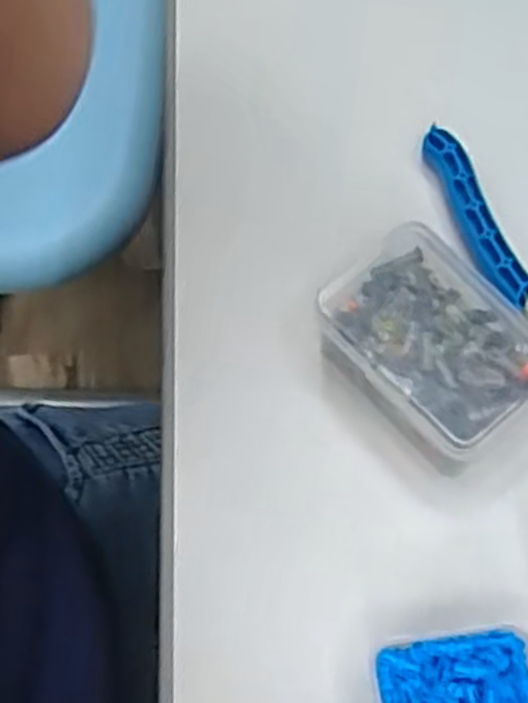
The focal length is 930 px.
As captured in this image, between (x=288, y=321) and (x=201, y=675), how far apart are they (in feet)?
0.428

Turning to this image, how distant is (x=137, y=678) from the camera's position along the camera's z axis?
1.375ft

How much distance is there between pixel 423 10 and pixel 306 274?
0.545ft

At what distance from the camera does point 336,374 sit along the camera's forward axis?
33.3cm

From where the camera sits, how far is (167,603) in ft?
0.991

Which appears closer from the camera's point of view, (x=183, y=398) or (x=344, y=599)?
(x=344, y=599)

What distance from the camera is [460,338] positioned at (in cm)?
31.0

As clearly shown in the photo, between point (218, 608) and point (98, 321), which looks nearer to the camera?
point (218, 608)

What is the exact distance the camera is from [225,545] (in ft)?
1.022

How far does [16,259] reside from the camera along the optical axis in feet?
2.251

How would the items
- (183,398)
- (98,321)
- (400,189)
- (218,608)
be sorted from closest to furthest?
(218,608) < (183,398) < (400,189) < (98,321)

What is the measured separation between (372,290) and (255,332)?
0.157 ft

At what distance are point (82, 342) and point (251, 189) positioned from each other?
2.217ft

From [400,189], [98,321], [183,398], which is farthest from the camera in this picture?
[98,321]

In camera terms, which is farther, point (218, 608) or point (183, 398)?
point (183, 398)

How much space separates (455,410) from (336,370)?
0.049 meters

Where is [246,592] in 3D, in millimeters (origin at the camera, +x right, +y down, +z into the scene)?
(-6, 81, 305)

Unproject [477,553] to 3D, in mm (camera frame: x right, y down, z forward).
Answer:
(72, 68, 306)

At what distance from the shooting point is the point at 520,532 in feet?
1.009

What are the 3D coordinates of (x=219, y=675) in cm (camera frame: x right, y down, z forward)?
(-1.4, 10.6, 29.4)

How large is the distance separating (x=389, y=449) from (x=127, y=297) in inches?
29.39

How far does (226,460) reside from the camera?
323 mm

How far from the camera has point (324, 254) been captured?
0.360 metres
